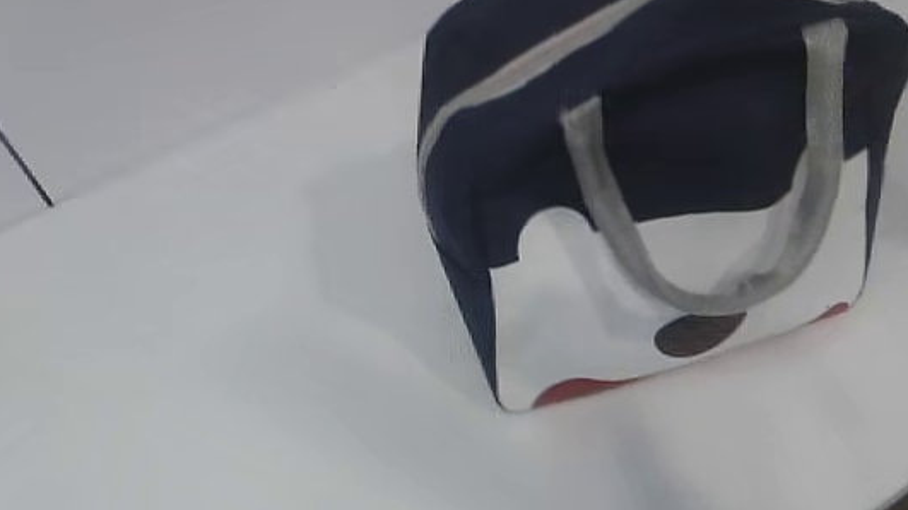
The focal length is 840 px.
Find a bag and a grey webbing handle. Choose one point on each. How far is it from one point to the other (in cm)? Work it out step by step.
Bag: pixel (631, 108), depth ~ 37.6 cm
Grey webbing handle: pixel (826, 38), depth ~ 37.6 cm
Difference in the image plane ~ 9.1 cm
Depth difference = 37.6 - 37.6 = 0.0 cm
Distance = sqrt(difference in the image plane**2 + depth difference**2) = sqrt(9.1**2 + 0.0**2) = 9.1 cm
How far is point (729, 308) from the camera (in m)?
0.460
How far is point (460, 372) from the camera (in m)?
0.555
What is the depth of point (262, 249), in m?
0.655
